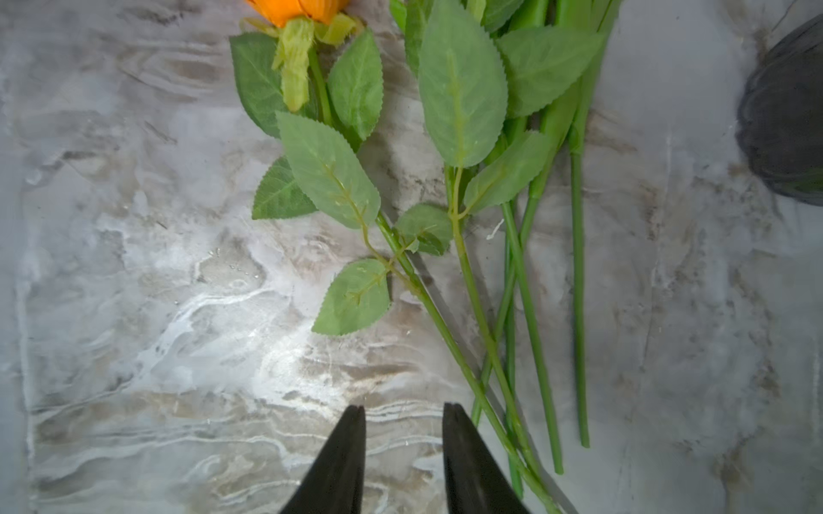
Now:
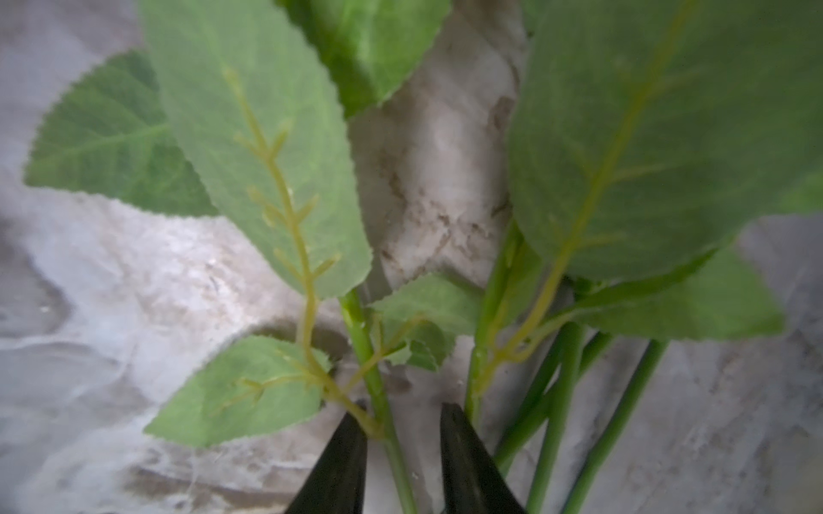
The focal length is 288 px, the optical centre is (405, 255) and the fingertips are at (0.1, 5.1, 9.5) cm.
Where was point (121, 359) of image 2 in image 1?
[288, 295]
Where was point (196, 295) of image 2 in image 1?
[315, 253]
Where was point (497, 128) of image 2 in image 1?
[429, 131]
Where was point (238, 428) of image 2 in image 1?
[353, 322]
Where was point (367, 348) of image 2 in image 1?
[397, 245]
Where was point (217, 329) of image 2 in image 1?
[327, 269]
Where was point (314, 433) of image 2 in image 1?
[386, 320]
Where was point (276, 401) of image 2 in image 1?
[367, 303]
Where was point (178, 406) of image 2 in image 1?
[324, 312]
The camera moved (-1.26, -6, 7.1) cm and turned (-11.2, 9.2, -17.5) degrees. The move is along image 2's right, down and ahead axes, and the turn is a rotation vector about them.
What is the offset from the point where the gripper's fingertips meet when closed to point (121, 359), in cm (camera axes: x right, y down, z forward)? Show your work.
In image 1: (288, 295)
Lens distortion: small
Corrected for the turn = (288, 295) rotated by (11.2, -9.2, 17.5) degrees = (231, 192)
Shift in y = 192 - 359 = -167 px
Pixels from centre = 192 - 255 = -63 px
Depth = (focal length · move down - pixels from centre · move ahead) / shift = (288 · (-6) - (-63) · 7.1) / (-167) = (-1728 - (-447.3)) / (-167) = -1280.7 / (-167) = 7.7 cm
Right of the camera ≈ -7.6 cm
Down from the camera ≈ 2.6 cm
From the fingertips = (right, down, depth) - fingertips = (-7.6, 2.6, 7.7) - (0.1, 5.1, 9.5) = (-7.7, -2.5, -1.8) cm
Between the fingers? no
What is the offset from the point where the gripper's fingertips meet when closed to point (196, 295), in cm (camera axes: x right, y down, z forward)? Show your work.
In image 1: (315, 253)
Lens distortion: small
Corrected for the turn = (315, 253) rotated by (11.2, -9.2, 17.5) degrees = (272, 157)
Shift in y = 157 - 295 = -138 px
Pixels from centre = 157 - 255 = -98 px
Depth = (focal length · move down - pixels from centre · move ahead) / shift = (288 · (-6) - (-98) · 7.1) / (-138) = (-1728 - (-695.8)) / (-138) = -1032.2 / (-138) = 7.5 cm
Right of the camera = (x - centre x) · depth / focal length = (196 - 405) · 7.5 / 288 = -5.4 cm
Down from the camera = (y - centre y) · depth / focal length = (295 - 255) · 7.5 / 288 = 1.0 cm
From the fingertips = (right, down, depth) - fingertips = (-5.4, 1.0, 7.5) - (0.1, 5.1, 9.5) = (-5.5, -4.1, -2.0) cm
Between the fingers? no
